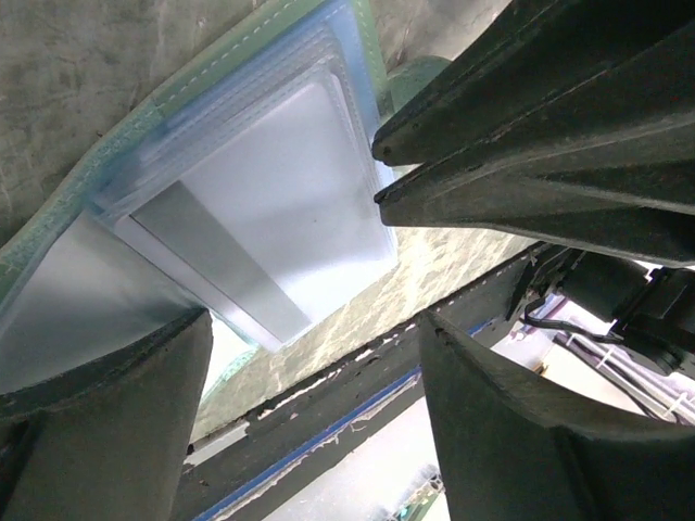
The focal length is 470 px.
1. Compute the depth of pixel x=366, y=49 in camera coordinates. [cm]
13.4
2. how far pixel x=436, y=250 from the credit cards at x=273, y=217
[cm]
14.5
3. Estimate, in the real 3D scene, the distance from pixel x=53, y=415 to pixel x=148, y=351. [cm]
3.7
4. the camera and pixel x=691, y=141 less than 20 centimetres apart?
yes
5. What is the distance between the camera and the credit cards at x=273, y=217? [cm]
12.2
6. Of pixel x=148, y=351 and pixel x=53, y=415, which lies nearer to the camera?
pixel x=53, y=415
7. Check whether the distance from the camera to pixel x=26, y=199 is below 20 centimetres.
yes
